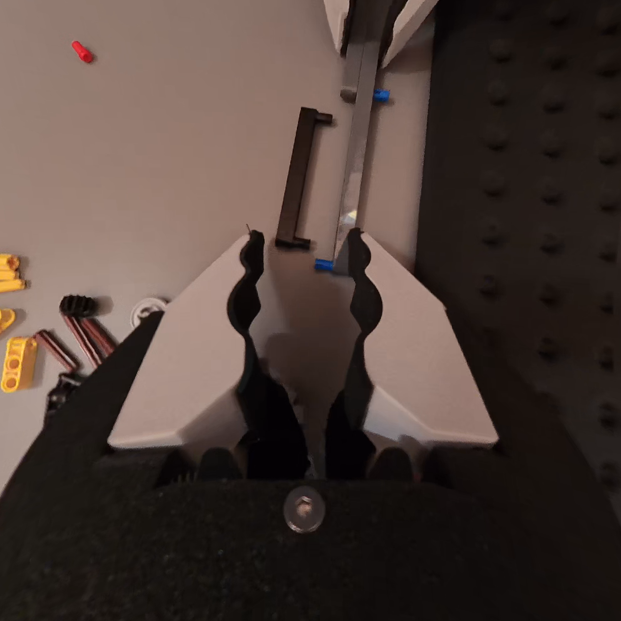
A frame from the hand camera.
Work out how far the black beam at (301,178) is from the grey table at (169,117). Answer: The black beam at (301,178) and the grey table at (169,117) are 7.6 centimetres apart.
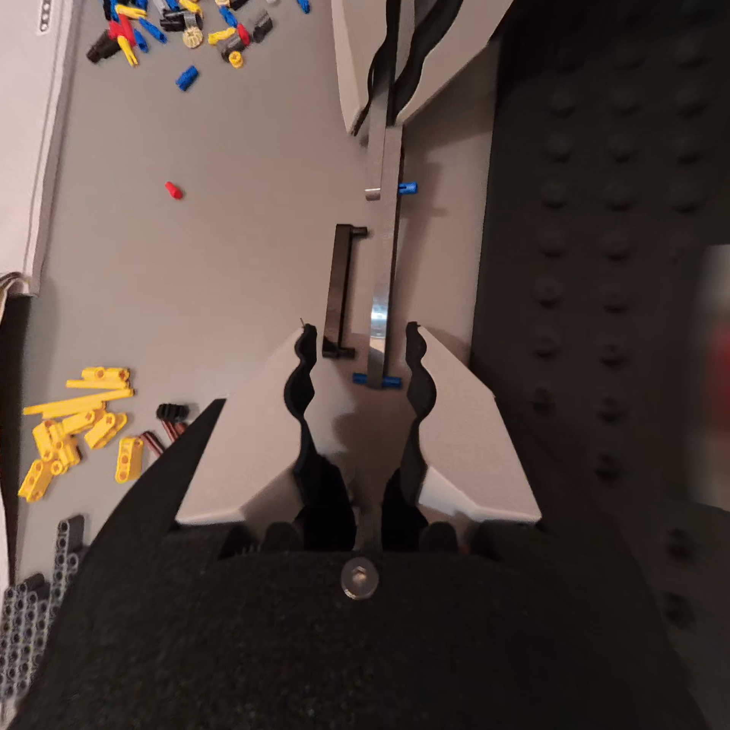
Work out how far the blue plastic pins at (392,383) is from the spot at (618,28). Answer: The blue plastic pins at (392,383) and the spot at (618,28) are 18.6 centimetres apart.
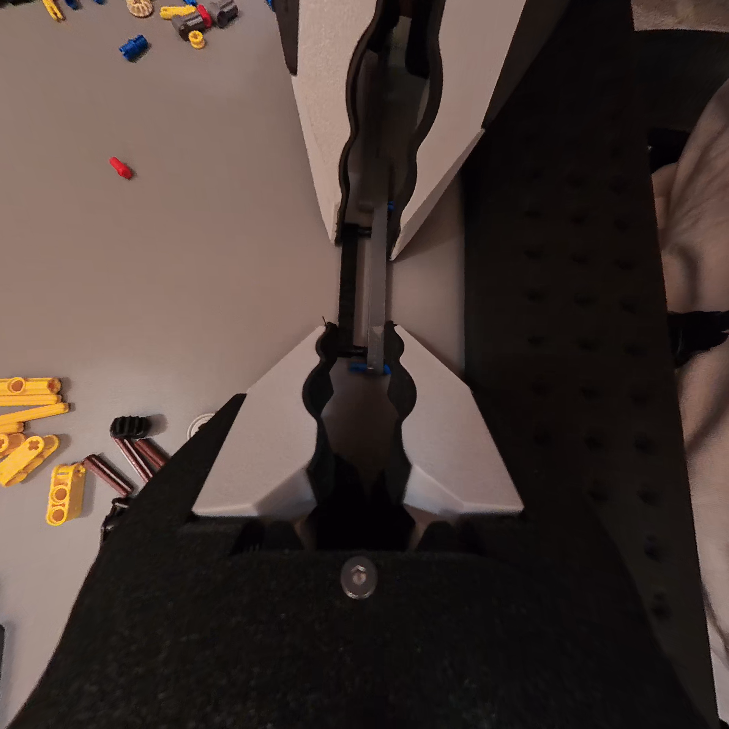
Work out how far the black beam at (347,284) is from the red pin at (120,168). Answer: The black beam at (347,284) and the red pin at (120,168) are 12.8 centimetres apart.
